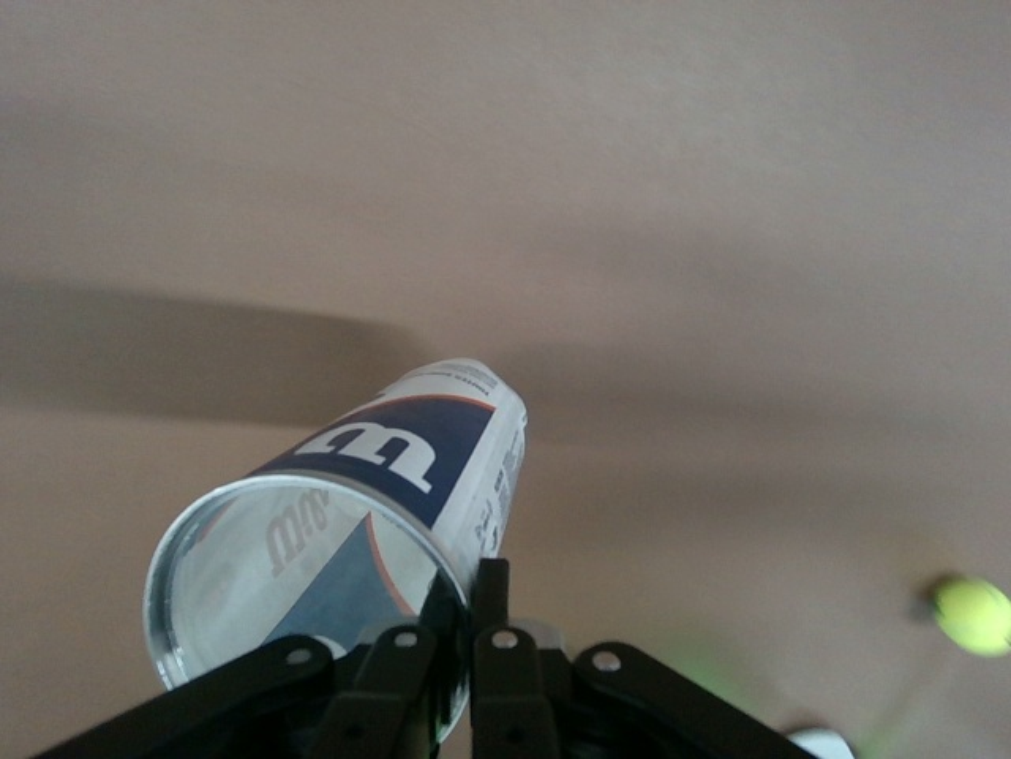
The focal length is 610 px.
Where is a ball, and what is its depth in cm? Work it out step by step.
Pixel: (970, 607)
Endpoints: (971, 577), (971, 652)
Apparent size = 652 - 577 = 75 px
Actual size ≈ 7.4 cm
Distance = focal length * actual size / apparent size = 610 * 7.4 / 75 = 60.2 cm
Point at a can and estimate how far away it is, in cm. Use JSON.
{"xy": [289, 552], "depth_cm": 18.4}
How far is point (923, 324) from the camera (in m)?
0.50
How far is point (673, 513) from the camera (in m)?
0.51
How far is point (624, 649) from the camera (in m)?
0.11
